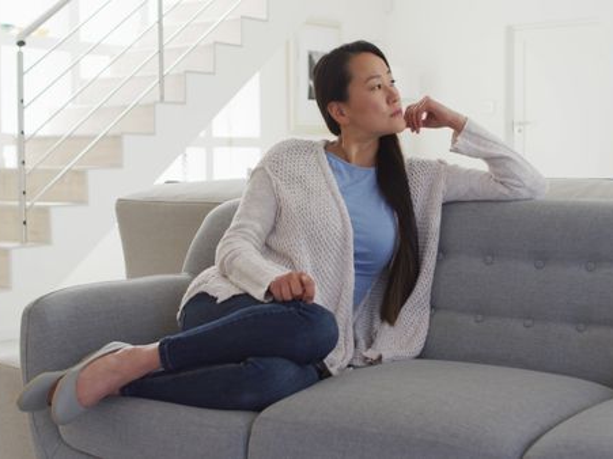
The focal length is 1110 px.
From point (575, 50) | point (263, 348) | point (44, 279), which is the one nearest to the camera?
point (263, 348)

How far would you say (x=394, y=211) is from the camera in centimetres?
267

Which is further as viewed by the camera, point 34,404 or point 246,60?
point 246,60

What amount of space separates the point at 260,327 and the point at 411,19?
8.01m

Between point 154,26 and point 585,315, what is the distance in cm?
579

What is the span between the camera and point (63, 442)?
2.48 metres

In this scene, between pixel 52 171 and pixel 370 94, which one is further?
pixel 52 171

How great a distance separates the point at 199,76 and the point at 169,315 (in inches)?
162

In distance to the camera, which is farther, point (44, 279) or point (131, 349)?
point (44, 279)

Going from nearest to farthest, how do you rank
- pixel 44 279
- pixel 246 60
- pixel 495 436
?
pixel 495 436 < pixel 44 279 < pixel 246 60

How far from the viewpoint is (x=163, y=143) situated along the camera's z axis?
21.3 ft

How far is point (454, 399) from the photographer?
2.07 metres

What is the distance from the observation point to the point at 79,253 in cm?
589

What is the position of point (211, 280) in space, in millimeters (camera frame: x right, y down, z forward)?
(-223, 120, 2612)

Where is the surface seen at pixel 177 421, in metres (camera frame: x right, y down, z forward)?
(-0.26, 0.39, 2.26)

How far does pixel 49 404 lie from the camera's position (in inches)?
93.1

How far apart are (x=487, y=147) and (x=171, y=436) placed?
40.8 inches

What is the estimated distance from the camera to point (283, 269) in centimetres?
251

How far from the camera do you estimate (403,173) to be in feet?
8.79

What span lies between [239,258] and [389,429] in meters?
0.67

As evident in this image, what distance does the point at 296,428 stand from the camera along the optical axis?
6.93ft

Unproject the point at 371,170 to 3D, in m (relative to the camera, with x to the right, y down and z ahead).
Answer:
(0.16, -0.15, 2.74)

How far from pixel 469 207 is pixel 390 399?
75 cm
